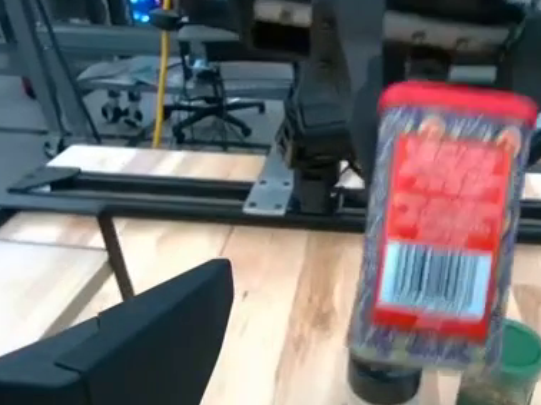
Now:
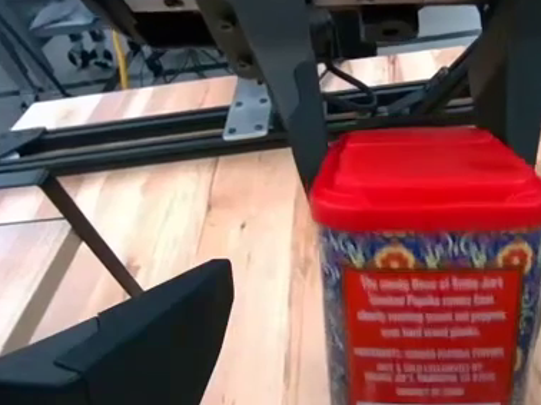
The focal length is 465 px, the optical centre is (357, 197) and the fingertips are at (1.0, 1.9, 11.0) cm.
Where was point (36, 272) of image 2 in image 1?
[62, 300]
